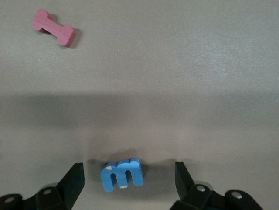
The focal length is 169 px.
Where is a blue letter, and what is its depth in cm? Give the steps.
Position in the image: (122, 173)
Opposite edges: (101, 179), (142, 171)
Apparent size = sqrt((142 - 101)^2 + (179 - 171)^2) = 42 px
Real size ≈ 3.7 cm
Depth = focal length * real size / apparent size = 169 * 3.7 / 42 = 14.9 cm
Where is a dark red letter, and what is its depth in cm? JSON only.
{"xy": [54, 27], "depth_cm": 13.4}
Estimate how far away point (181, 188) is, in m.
0.127
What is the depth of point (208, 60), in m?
0.141
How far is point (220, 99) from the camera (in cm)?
14.4
